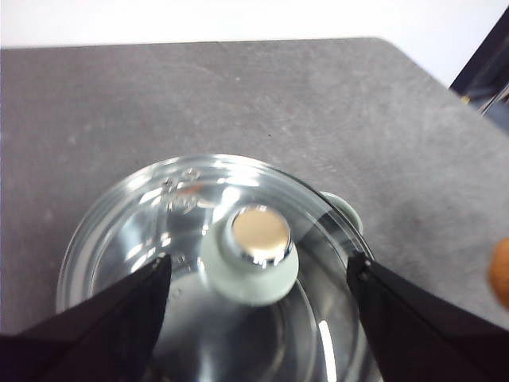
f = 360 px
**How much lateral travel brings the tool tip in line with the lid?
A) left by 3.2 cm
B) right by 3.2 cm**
A

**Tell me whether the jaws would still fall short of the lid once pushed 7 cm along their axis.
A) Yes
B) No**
A

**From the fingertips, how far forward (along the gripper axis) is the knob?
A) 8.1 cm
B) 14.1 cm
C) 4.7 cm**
A

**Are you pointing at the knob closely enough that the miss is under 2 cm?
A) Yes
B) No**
B

